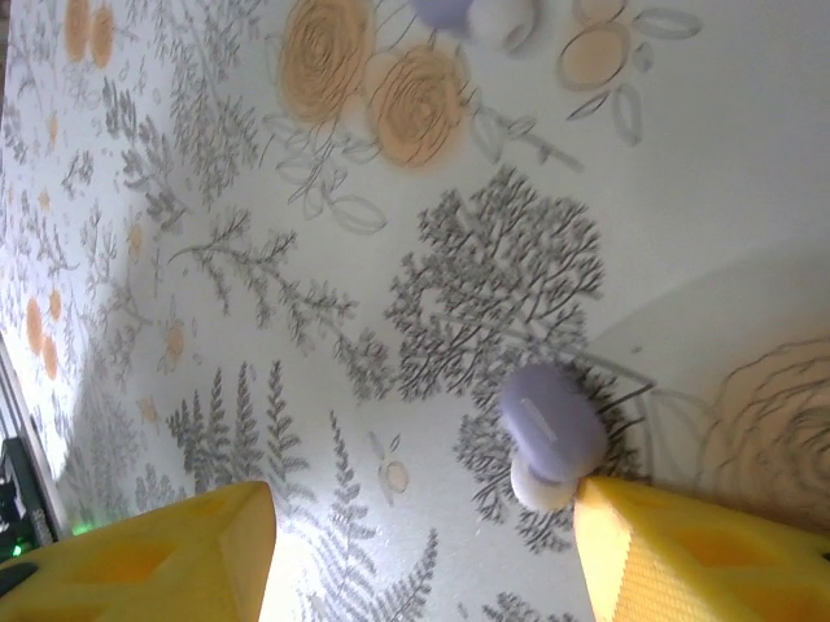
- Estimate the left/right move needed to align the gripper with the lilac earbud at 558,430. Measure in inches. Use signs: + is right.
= 0.9
